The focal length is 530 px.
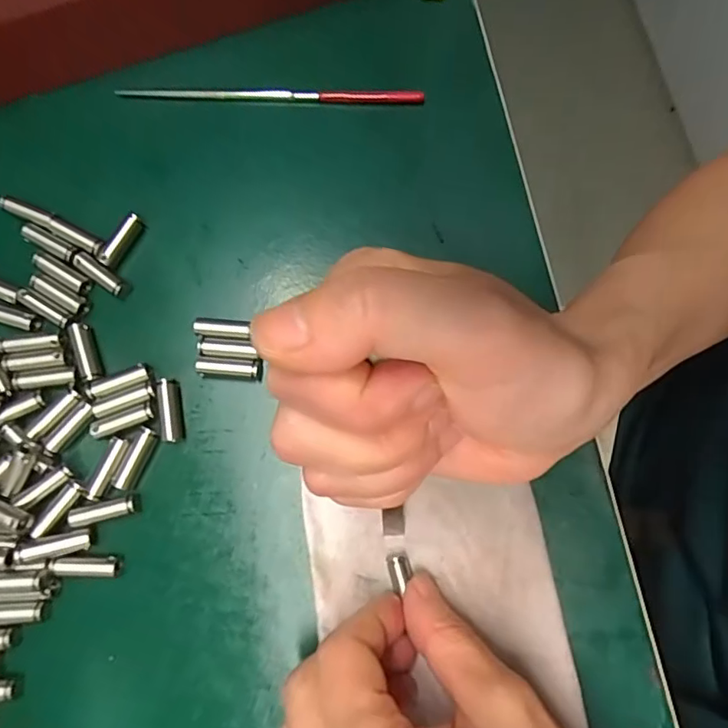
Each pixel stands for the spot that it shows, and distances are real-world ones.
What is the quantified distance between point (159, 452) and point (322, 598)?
8.5 centimetres

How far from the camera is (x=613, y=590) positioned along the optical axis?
19.6cm

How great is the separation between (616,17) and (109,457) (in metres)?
0.485

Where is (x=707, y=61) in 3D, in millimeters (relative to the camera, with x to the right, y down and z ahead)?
(311, -274, 484)

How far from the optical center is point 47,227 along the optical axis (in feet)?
0.738

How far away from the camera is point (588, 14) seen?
1.385ft

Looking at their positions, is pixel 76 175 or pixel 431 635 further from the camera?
pixel 76 175

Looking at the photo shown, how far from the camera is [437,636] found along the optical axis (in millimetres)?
169

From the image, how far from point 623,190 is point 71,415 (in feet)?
2.223

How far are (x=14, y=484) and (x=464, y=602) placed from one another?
17.6 centimetres

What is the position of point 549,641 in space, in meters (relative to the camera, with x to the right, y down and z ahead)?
(0.066, 0.098, 0.189)

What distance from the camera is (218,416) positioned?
214 millimetres

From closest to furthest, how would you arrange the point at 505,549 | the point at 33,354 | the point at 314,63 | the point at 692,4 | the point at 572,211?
the point at 505,549 → the point at 33,354 → the point at 314,63 → the point at 692,4 → the point at 572,211

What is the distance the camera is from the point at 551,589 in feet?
0.630

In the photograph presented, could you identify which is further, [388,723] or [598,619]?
[598,619]

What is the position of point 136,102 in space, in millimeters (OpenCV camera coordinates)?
(-103, -118, 241)

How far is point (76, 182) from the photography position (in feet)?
0.771

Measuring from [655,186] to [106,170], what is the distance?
66.9cm

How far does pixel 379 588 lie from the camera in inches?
7.78

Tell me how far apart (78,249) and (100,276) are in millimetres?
15

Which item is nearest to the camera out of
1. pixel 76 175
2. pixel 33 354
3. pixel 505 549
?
pixel 505 549

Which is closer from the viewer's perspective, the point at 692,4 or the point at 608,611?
the point at 608,611

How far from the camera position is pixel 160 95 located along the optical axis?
24.1 cm
